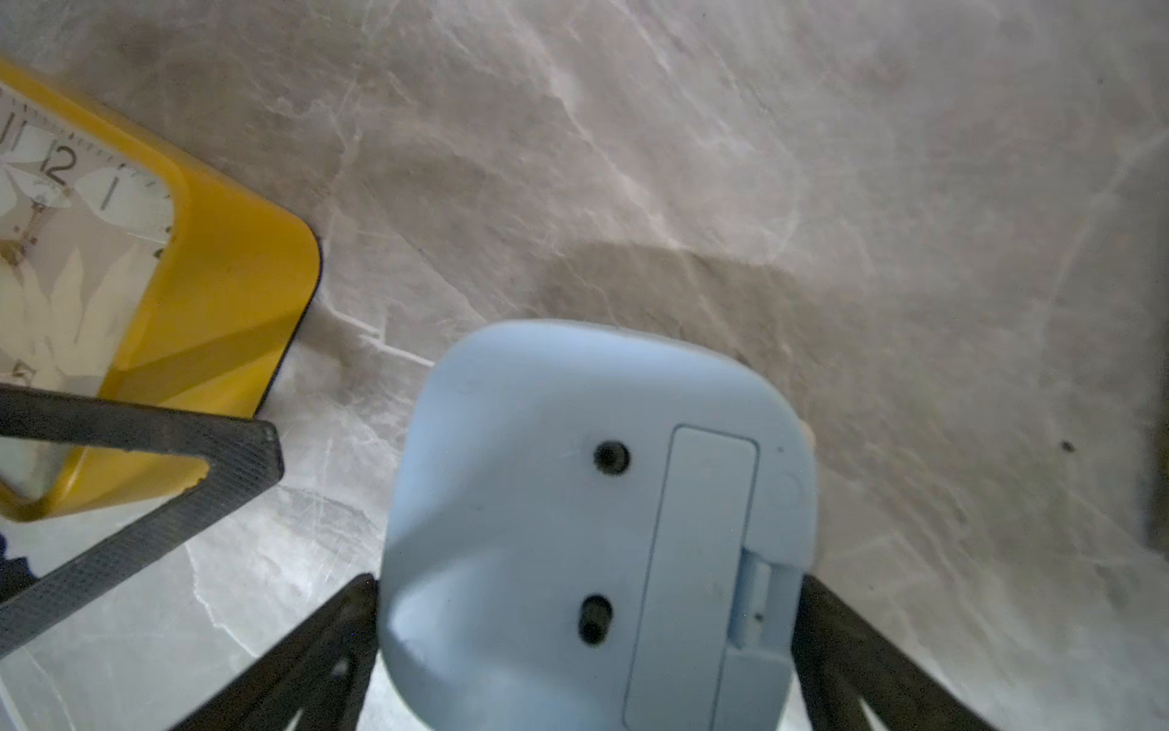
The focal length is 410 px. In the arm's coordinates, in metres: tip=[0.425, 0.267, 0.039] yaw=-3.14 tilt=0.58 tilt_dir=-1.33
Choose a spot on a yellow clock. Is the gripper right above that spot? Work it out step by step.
Yellow clock: pixel (209, 304)
Spot straight below the gripper: (584, 598)
Error right in the picture ≈ -0.104 m
Error up in the picture ≈ 0.066 m
Picture right, in the arm's axes = (cos(yaw), sin(yaw)) = (cos(-3.14), sin(-3.14)) = (-1.000, -0.002)
Picture up, in the arm's axes = (-sin(yaw), cos(yaw)) = (0.002, -1.000)
Move = error right * picture right + error up * picture up = -0.104 * (-1.000, -0.002) + 0.066 * (0.002, -1.000) = (0.104, -0.066) m
Goal = tip + move = (0.425, 0.267) + (0.104, -0.066) = (0.529, 0.201) m
Distance to move = sqrt(0.104^2 + (-0.066)^2) = 0.123 m
Lined up (within 0.02 m)? 0.123 >= 0.02, so no
